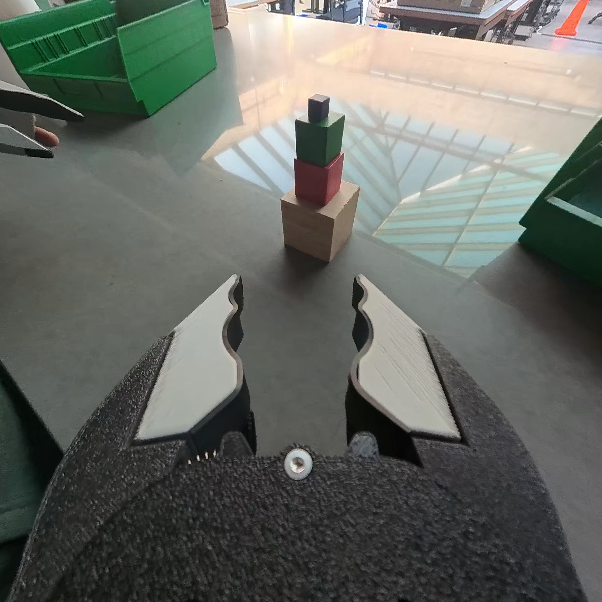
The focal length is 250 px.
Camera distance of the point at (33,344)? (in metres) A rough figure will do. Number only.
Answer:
0.20
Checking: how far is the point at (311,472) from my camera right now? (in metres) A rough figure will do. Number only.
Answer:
0.05
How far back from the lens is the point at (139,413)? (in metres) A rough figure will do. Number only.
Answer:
0.06
